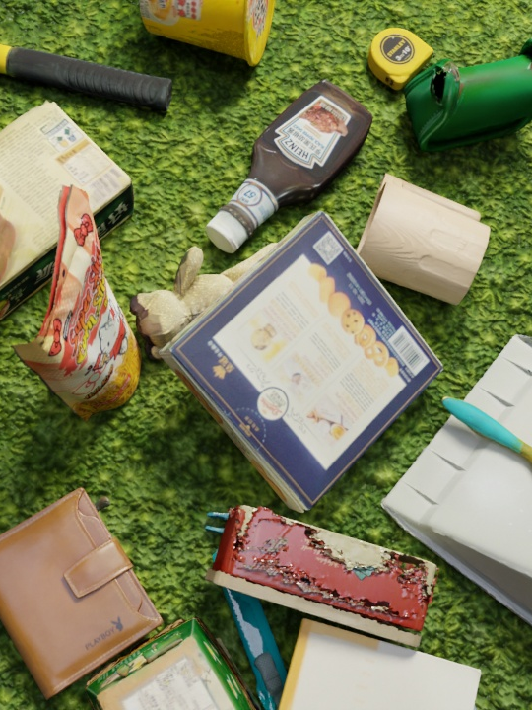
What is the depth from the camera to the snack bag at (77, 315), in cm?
69.7
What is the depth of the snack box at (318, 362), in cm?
76.5
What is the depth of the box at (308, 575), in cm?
71.5
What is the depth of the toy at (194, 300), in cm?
80.2
